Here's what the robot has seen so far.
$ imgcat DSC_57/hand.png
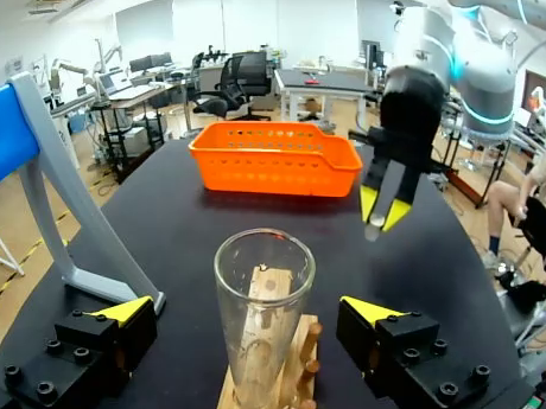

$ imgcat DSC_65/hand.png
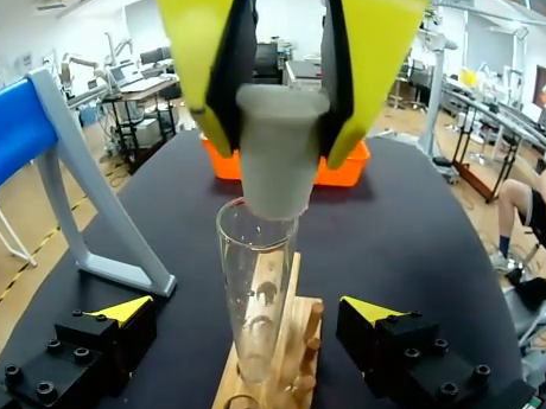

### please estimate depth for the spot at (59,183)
about 19.9cm

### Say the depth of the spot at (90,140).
about 289.8cm

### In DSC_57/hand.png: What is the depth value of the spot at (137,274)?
about 21.9cm

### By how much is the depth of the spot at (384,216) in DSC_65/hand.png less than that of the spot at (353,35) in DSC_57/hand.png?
364.9cm

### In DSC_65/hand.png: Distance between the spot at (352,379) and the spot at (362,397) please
about 2.4cm

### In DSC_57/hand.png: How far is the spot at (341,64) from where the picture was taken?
about 442.3cm

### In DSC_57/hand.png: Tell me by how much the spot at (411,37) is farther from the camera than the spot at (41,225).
about 6.8cm

